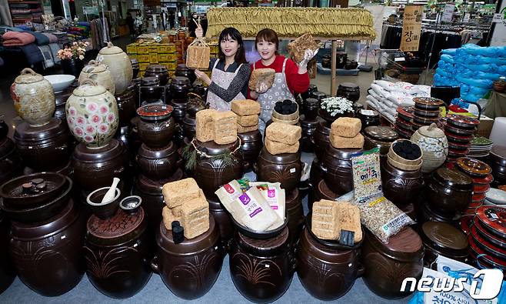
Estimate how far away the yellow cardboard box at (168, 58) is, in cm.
599.2
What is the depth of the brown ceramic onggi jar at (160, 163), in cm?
232.6
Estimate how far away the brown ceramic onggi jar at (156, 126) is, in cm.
227.5
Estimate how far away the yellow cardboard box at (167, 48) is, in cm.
591.0
